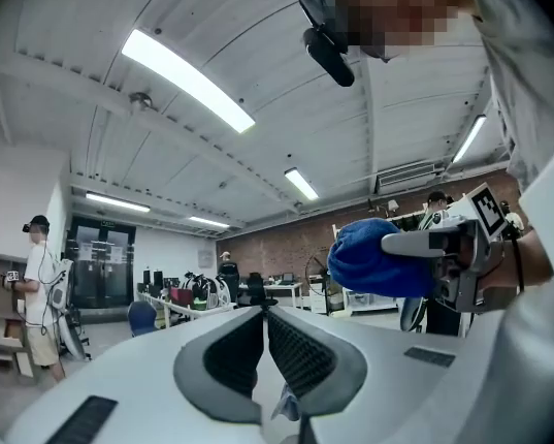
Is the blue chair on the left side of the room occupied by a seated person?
No, nobody is sitting on the blue chair.
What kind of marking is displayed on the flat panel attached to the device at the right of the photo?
The panel bears a black-and-white square marker pattern.
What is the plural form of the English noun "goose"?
The plural form of "goose" is "geese".
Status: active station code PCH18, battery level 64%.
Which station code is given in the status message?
The active station code is PCH18.
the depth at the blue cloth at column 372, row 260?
That's 0.17 m.
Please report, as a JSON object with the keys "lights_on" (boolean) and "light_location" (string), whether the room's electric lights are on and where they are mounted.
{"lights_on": true, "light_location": "ceiling"}
